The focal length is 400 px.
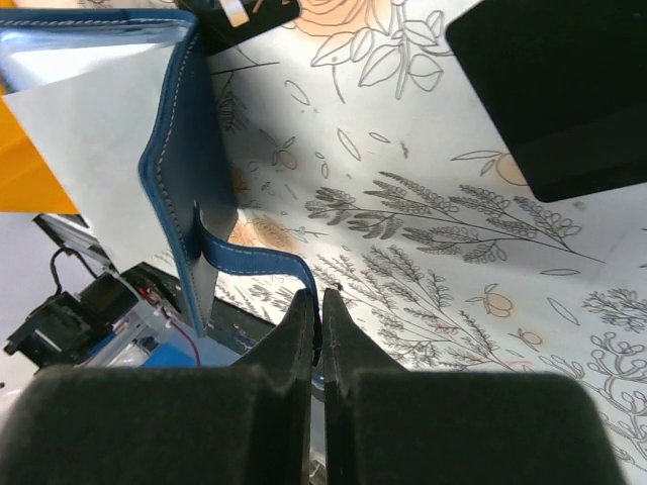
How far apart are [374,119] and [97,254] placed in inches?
22.70

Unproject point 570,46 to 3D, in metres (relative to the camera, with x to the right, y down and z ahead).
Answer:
(0.051, -0.041, 0.080)

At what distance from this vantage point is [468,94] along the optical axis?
10.0 centimetres

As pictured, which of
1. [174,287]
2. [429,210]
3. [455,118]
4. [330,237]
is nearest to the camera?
[455,118]

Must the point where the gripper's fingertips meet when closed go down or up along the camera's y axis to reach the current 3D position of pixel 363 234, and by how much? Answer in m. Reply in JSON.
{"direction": "up", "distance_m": 0.025}

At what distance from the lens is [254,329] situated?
1.287 feet

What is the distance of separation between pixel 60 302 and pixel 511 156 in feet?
1.786

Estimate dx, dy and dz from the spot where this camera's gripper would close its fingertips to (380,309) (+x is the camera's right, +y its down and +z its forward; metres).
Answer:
(0.031, 0.013, 0.055)

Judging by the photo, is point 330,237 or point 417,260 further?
point 330,237

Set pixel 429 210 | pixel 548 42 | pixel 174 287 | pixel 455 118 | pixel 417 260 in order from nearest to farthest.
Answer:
pixel 548 42, pixel 455 118, pixel 429 210, pixel 417 260, pixel 174 287

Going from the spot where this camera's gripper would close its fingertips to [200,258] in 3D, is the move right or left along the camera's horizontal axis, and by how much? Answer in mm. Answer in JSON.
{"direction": "left", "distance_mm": 44}

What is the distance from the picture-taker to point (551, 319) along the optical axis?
0.452 feet

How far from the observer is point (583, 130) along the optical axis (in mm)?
90

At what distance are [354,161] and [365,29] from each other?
46mm

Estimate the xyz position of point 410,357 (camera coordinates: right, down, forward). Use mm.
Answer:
(49, 62, 222)

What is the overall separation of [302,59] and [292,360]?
0.092 metres

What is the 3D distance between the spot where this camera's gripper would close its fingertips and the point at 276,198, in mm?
62

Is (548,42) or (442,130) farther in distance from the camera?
(442,130)

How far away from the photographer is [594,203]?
10.0 cm

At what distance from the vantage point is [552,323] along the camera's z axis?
0.139 metres

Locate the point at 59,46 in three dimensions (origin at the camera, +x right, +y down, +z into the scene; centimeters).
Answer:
(-8.9, -6.7, 13.1)

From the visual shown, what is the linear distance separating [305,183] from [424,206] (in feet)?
0.176

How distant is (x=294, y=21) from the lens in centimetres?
11.5

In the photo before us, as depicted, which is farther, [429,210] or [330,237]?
[330,237]

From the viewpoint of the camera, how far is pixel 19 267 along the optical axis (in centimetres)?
71.1

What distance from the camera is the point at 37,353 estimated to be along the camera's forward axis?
459 mm

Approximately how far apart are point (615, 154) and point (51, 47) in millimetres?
170
